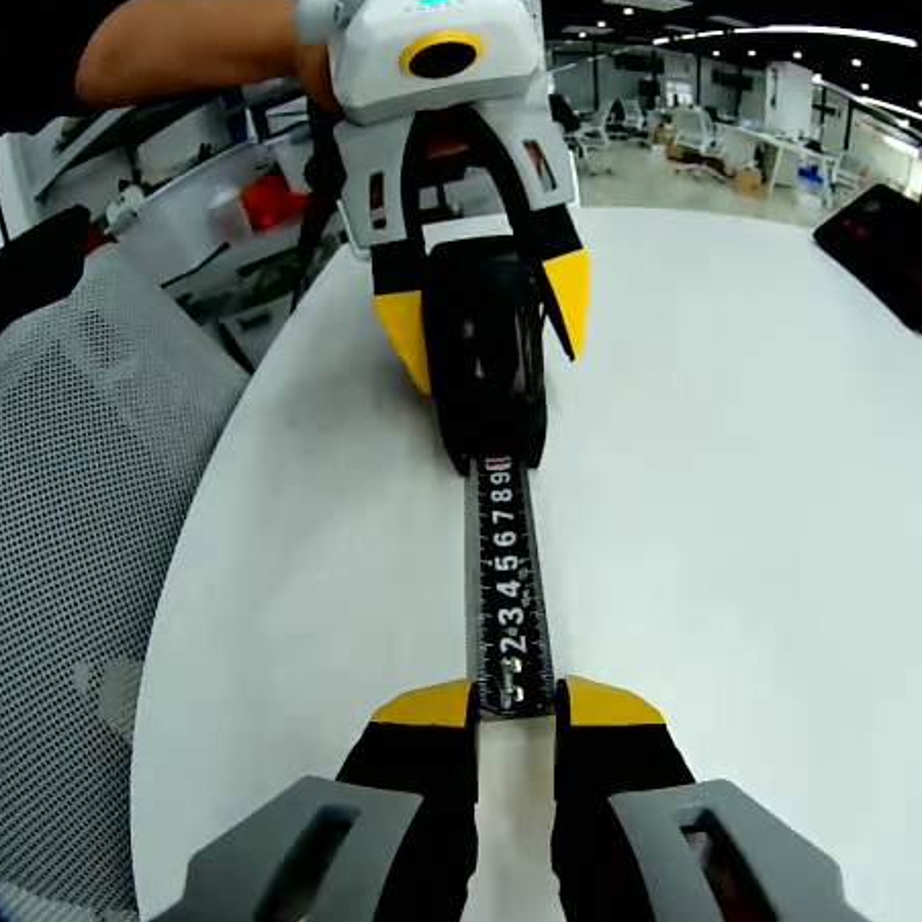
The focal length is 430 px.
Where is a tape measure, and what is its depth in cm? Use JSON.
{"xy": [510, 667], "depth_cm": 12.1}
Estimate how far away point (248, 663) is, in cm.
13.5
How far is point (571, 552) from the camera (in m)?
0.16
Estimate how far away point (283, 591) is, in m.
0.16
